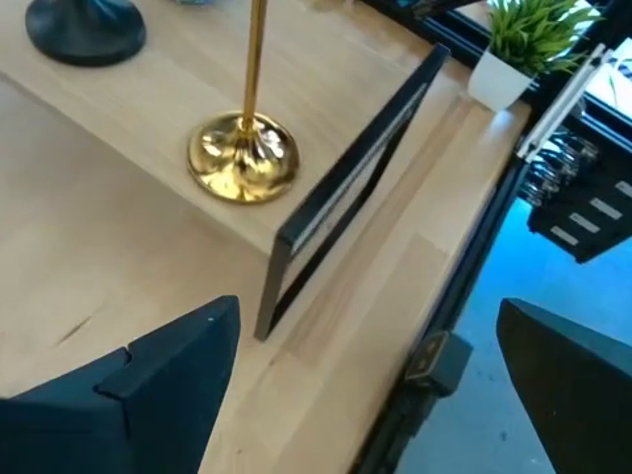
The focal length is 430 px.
From the camera, how far is point (369,342)?
A) 37.9 cm B) 71.8 cm
A
Say the depth of point (377,137).
A) 24.5 cm B) 38.1 cm
A
How far away does point (108,92) sit from the point where this was shot?
A) 37.6 cm B) 26.4 cm
B
